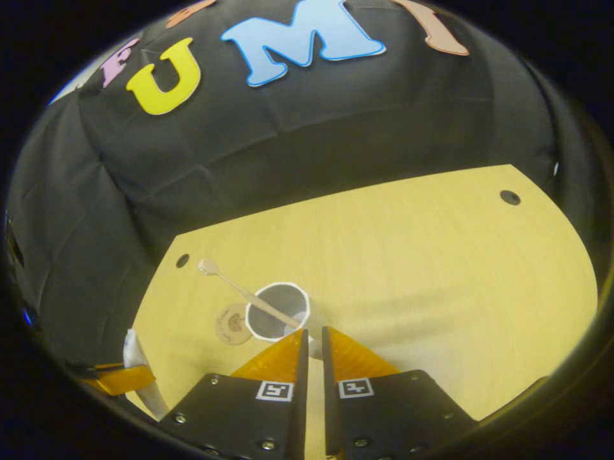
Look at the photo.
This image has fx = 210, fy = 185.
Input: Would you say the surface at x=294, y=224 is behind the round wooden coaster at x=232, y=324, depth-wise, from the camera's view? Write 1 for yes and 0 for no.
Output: 1
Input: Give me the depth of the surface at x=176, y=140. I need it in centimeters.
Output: 53.4 centimeters.
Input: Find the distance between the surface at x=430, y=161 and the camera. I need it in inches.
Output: 19.2 inches.
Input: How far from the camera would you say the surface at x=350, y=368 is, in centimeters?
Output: 8.5 centimeters.
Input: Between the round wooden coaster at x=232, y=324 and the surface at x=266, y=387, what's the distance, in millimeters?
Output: 293 millimeters.
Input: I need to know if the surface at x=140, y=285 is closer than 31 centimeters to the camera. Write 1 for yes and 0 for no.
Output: 0
